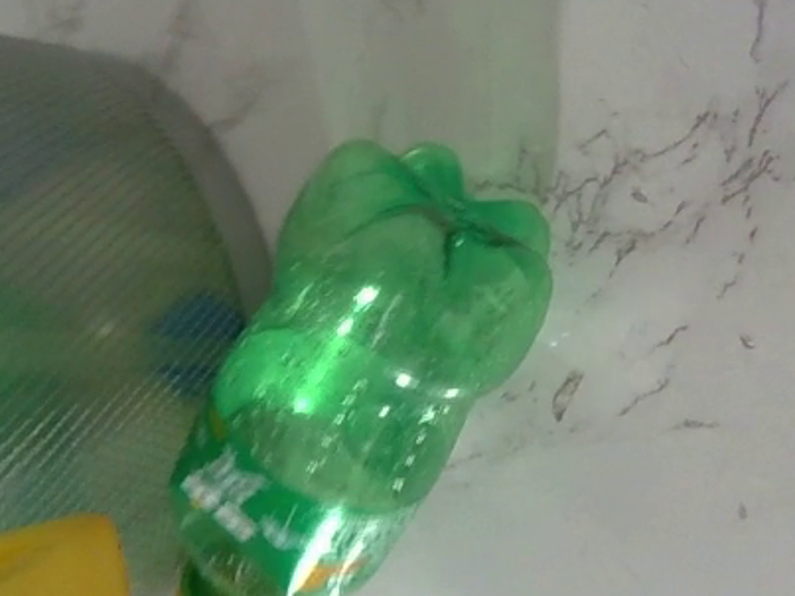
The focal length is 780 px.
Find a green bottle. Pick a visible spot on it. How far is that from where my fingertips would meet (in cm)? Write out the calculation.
Where the fingertips would meet: at (507, 562), depth ~ 9.3 cm
Green bottle: at (367, 377), depth ~ 16.1 cm
Forward = object depth - fingertip depth = 16.1 - 9.3 = 6.8 cm
Right of the fingertips ~ -2.8 cm
Down from the fingertips ~ -1.2 cm
Straight-line distance = sqrt(forward**2 + right**2 + down**2) = sqrt(6.8**2 + (-2.8)**2 + (-1.2)**2) = 7.5 cm
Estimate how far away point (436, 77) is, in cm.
20.7
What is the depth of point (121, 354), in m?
0.196
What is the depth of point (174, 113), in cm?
25.0
